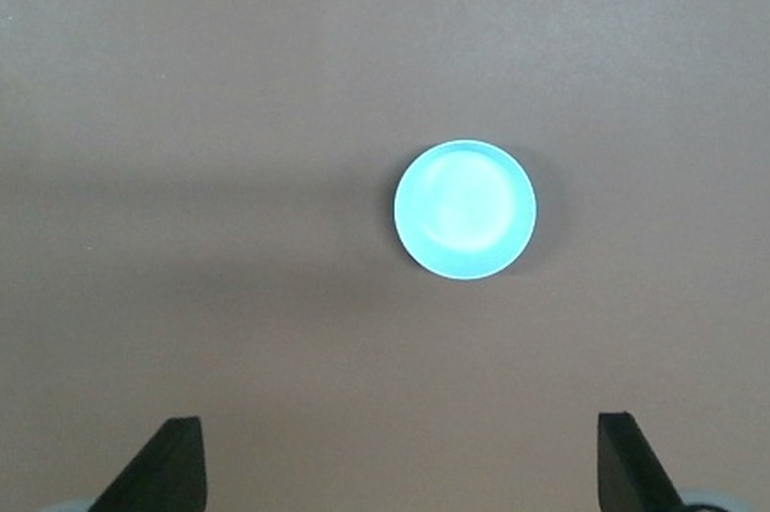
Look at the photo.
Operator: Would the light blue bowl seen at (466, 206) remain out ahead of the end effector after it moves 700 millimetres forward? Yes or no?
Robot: no
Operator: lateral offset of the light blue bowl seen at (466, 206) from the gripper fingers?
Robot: right by 34 millimetres
